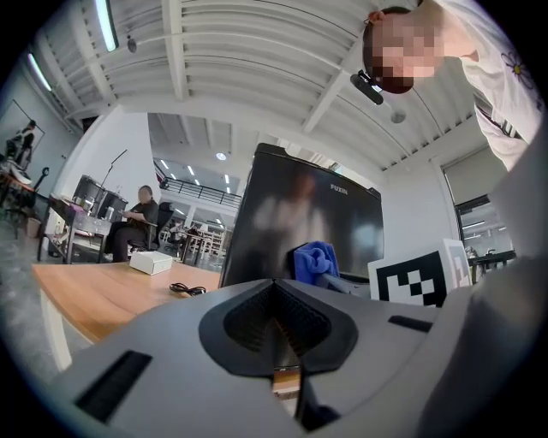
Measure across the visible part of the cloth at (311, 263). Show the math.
Physical span ≈ 8.5 cm
Opposite edges: (288, 269), (336, 258)
Span in pixels = √((336 - 288)² + (269 - 258)²) = 49 px
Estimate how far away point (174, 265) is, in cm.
80.9
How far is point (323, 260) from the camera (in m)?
0.193
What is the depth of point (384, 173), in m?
2.158
